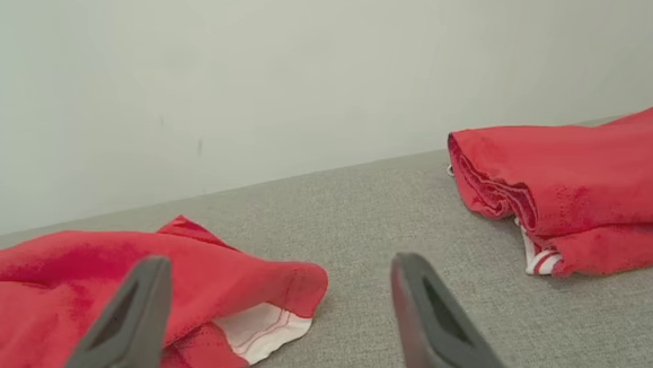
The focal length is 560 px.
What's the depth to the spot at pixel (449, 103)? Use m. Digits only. 0.621
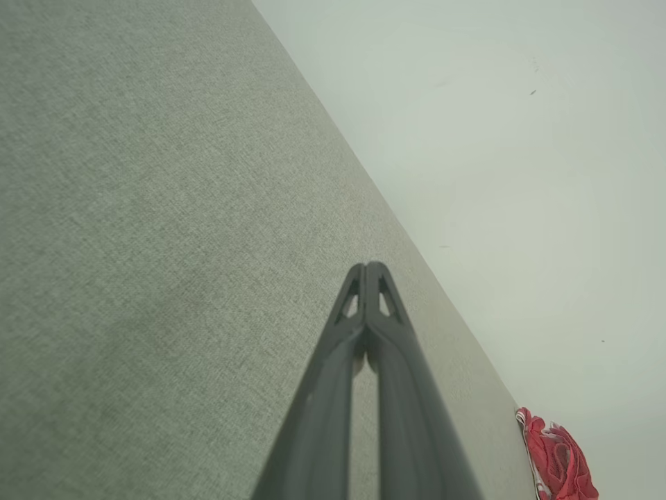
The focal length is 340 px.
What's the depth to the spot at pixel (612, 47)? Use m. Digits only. 0.445
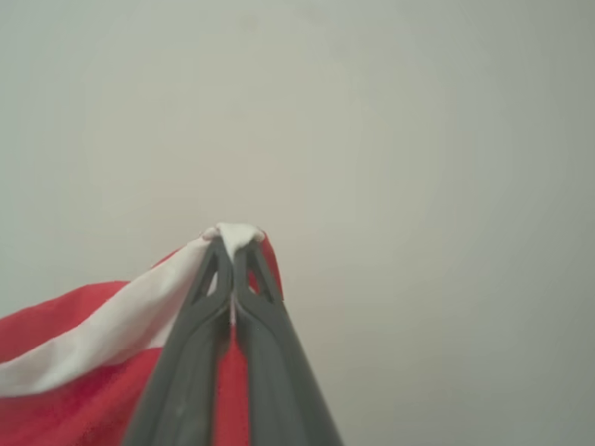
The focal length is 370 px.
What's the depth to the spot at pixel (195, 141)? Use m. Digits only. 0.425
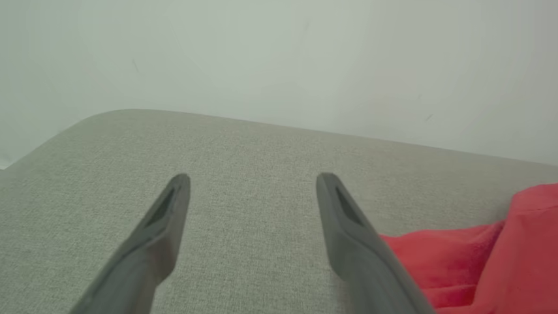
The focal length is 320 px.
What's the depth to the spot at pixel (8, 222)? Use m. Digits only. 0.240
